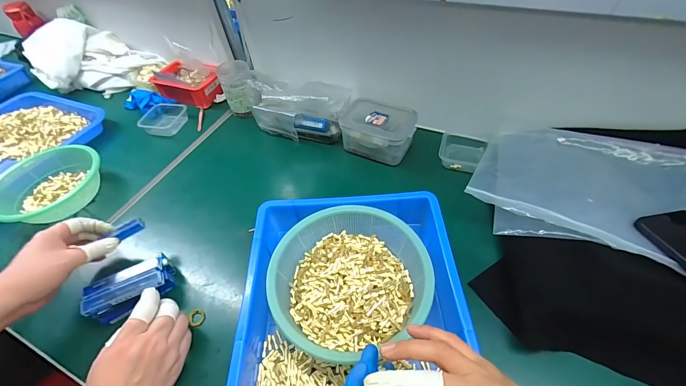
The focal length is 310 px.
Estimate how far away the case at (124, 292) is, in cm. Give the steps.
Edge pixels: (81, 315), (171, 264)
Physical span: about 13.4 cm
Apparent span = sqrt((171 - 81)^2 + (315 - 264)^2) = 103 px
Depth = focal length * physical span / apparent span = 310 * 13.4 / 103 = 40.3 cm
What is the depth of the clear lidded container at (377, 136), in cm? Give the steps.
Edge pixels: (339, 116), (412, 141)
Physical span: about 13.9 cm
Apparent span = sqrt((412 - 339)^2 + (141 - 116)^2) = 77 px
Depth = focal length * physical span / apparent span = 310 * 13.9 / 77 = 56.0 cm
